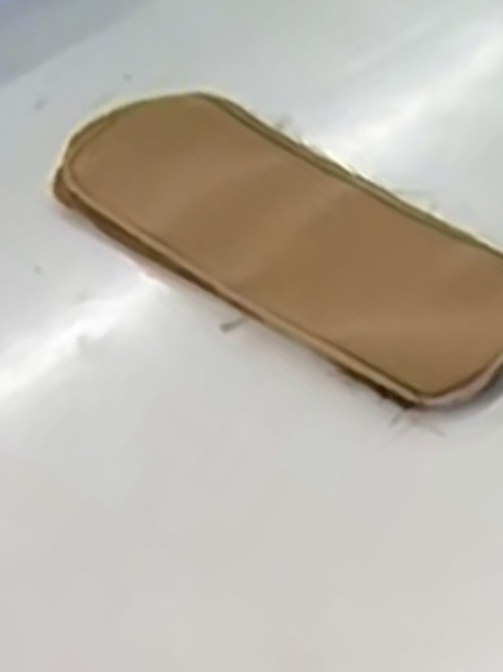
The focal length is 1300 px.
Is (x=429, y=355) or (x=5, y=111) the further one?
(x=5, y=111)

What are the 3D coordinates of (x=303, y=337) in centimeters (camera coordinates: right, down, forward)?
(1.7, 0.1, 42.4)

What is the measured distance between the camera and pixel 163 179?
48.4 centimetres

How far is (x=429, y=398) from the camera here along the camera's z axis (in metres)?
0.398

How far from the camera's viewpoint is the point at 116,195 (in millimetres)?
484

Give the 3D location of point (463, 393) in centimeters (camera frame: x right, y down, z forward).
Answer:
(6.6, 1.8, 39.8)

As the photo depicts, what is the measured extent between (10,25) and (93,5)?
0.037 m

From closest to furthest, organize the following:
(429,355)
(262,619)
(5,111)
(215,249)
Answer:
(262,619), (429,355), (215,249), (5,111)

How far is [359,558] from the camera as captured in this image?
1.227ft

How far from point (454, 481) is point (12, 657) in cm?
13.8

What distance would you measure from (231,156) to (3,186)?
0.285ft

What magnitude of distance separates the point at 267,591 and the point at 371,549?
1.31 inches

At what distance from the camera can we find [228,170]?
48.3 centimetres

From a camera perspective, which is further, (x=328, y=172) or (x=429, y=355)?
(x=328, y=172)

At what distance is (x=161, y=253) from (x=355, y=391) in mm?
98

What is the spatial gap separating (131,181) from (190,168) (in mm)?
22

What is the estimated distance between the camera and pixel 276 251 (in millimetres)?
454

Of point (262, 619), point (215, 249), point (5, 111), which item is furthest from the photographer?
point (5, 111)

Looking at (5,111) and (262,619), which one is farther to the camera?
(5,111)

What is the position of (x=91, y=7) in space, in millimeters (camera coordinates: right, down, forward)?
(-69, -141, 586)

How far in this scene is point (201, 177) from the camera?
483 mm

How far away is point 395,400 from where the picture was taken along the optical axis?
15.78 inches

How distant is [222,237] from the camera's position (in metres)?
0.461
